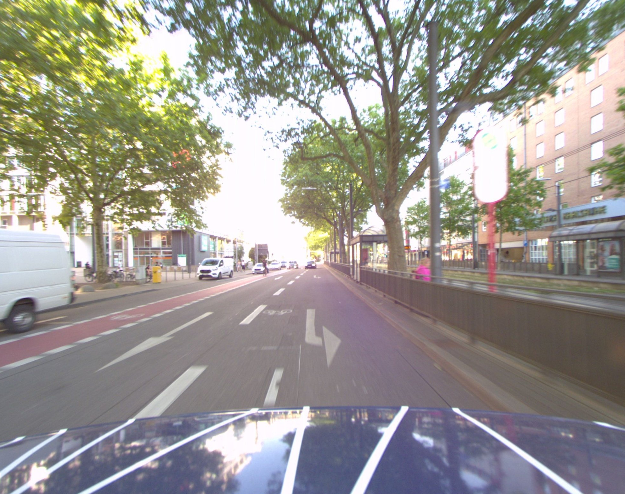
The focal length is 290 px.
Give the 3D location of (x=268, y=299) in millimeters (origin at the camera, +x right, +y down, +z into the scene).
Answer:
(-1943, 2290, 12518)

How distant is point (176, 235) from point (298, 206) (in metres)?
26.2

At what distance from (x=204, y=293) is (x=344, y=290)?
775cm

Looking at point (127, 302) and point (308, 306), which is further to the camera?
point (127, 302)

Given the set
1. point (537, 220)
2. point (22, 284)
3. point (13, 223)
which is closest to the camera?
point (22, 284)

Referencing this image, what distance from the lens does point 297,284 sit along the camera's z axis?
19147 millimetres

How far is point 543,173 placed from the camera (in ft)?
125

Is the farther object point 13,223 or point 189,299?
point 13,223

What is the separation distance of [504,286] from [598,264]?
6.18m

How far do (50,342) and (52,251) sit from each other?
113 inches

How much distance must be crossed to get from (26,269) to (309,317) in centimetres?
740

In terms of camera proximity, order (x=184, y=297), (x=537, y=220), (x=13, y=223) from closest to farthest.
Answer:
1. (x=184, y=297)
2. (x=537, y=220)
3. (x=13, y=223)

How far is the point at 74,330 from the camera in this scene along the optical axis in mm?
7677

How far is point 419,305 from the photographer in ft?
21.8

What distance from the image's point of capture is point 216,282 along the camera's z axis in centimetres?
2359

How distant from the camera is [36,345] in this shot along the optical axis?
20.5ft

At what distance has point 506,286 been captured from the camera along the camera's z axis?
1707 centimetres

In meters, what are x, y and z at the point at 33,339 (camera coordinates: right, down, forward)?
(-6.78, 2.24, 6.81)

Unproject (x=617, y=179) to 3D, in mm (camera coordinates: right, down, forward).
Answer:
(13741, -3010, 13595)

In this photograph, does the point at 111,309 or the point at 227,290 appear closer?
the point at 111,309

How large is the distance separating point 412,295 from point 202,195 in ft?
63.4

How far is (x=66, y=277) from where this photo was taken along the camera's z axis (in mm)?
8292

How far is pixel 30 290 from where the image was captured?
7.20 meters
